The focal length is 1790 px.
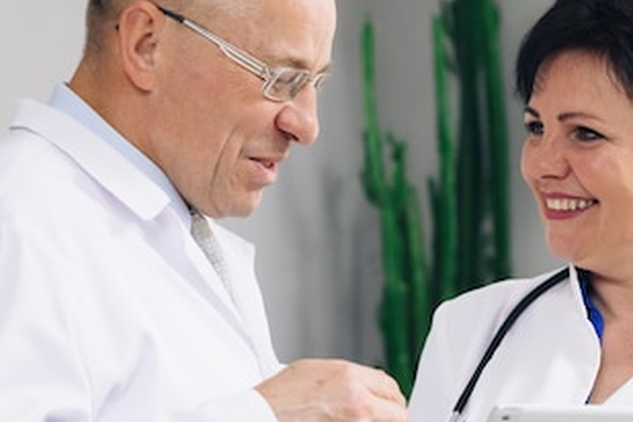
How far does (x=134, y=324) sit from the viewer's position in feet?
5.25

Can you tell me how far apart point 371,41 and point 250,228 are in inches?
18.4

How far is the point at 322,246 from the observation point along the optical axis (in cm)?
379

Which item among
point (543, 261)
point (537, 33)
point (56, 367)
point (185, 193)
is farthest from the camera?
point (543, 261)

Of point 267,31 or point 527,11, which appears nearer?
point 267,31

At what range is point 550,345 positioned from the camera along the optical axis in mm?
2042

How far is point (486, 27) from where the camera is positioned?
12.2 feet

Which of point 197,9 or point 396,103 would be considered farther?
point 396,103

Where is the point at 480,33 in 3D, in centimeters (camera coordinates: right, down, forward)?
(34, -37, 371)

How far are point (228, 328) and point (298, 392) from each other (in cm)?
24

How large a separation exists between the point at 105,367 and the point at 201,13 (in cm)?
36

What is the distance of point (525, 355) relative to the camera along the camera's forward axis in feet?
6.73

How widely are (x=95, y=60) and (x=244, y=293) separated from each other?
1.07ft

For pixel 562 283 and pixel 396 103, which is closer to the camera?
pixel 562 283

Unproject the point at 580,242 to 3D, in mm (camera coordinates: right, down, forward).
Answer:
(302, 36, 2038)

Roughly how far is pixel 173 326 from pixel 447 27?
2236 millimetres

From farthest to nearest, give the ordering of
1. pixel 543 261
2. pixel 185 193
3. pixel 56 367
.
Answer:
pixel 543 261 > pixel 185 193 > pixel 56 367

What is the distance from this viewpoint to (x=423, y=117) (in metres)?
3.87

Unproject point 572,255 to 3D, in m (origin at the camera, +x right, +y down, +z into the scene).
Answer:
(0.29, 0.05, 2.04)

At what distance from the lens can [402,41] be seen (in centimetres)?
391

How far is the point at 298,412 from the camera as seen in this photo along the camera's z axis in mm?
1511

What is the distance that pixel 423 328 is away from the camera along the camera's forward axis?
12.1 ft

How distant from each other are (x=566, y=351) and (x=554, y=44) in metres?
0.36
